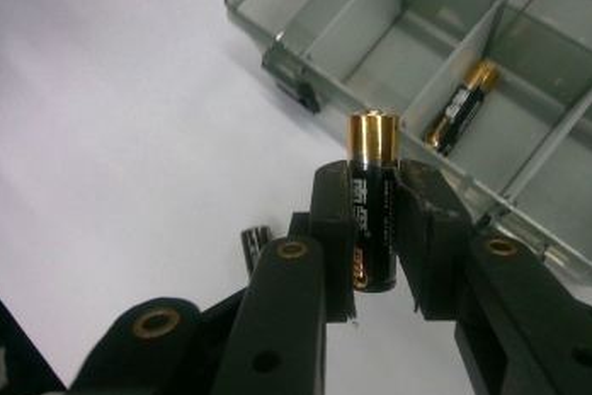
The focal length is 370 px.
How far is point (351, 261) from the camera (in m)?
0.08
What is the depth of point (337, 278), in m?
0.08
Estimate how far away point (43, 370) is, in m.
0.19
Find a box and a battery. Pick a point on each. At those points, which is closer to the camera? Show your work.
Box: at (574, 167), depth: about 16.4 cm
Battery: at (373, 128), depth: about 9.1 cm
Comparison: 9.1 < 16.4
Closer to the camera: battery
